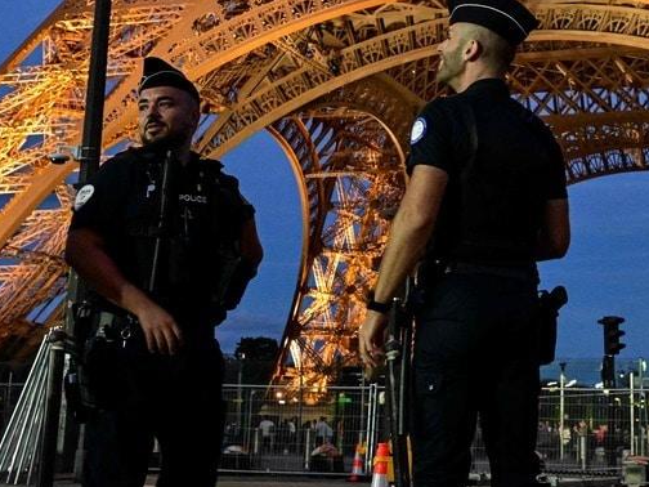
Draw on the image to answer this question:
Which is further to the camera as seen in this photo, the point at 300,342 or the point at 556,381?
the point at 300,342

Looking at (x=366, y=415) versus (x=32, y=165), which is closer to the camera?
(x=366, y=415)

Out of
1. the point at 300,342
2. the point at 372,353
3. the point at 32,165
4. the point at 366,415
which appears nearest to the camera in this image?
the point at 372,353

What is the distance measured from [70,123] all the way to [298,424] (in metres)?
6.81

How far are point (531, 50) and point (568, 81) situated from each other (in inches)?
75.8

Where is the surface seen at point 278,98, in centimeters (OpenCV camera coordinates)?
(-91, -297, 2763)

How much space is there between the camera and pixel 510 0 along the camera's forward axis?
4196 mm

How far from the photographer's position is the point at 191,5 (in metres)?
24.8

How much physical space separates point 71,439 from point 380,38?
18235mm

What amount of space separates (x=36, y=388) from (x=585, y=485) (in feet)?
21.2

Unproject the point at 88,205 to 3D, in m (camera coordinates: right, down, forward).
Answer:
(-0.75, -0.13, 4.48)

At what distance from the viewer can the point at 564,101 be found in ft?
120

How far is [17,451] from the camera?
1624cm

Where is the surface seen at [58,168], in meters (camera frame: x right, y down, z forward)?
(-4.64, -1.37, 24.66)

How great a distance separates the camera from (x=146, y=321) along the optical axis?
13.8 feet

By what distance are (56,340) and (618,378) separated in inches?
658

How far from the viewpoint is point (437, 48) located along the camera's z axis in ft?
85.8

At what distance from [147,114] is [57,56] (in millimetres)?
21485

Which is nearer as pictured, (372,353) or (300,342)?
(372,353)

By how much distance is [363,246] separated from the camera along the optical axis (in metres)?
36.3

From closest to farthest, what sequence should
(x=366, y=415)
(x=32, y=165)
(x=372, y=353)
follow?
(x=372, y=353)
(x=366, y=415)
(x=32, y=165)

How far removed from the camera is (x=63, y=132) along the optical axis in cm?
2507

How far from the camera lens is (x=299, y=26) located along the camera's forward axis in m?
23.8
